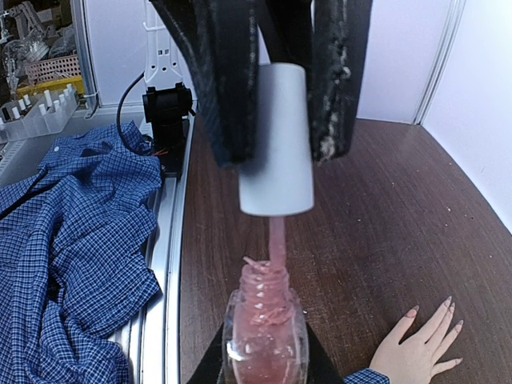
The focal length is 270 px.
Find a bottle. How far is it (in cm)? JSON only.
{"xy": [266, 347], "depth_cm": 5.9}
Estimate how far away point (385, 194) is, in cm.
49.7
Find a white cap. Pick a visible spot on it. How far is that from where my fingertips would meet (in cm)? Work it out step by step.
Where the fingertips would meet: at (264, 335), depth: about 9.2 cm
White cap: at (276, 187), depth: about 5.2 cm
Ahead = object depth - fingertip depth = 5.2 - 9.2 = -4.0 cm
Right of the fingertips: about 0.2 cm
Down from the fingertips: about -5.5 cm
Straight-line distance = sqrt(ahead^2 + right^2 + down^2) = sqrt((-4.0)^2 + 0.2^2 + (-5.5)^2) = 6.8 cm
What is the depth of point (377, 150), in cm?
60.9
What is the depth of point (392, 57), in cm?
66.1
